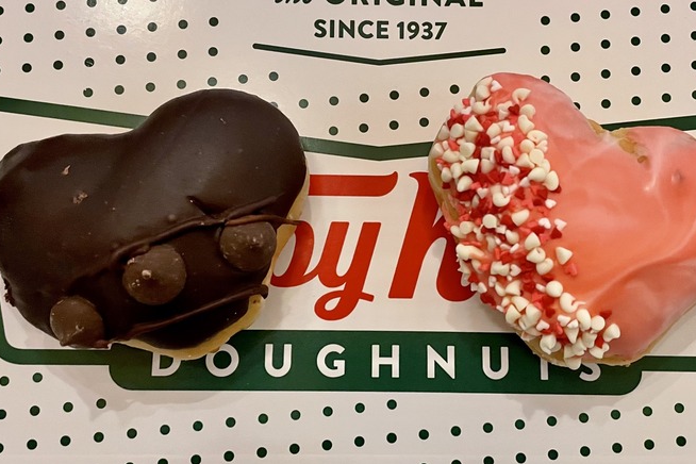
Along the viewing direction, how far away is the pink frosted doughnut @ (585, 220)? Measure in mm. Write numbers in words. three hundred thirty-five millimetres
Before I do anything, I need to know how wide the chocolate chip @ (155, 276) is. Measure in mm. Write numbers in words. eighteen millimetres
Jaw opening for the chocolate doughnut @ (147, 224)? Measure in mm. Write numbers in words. ninety-two millimetres
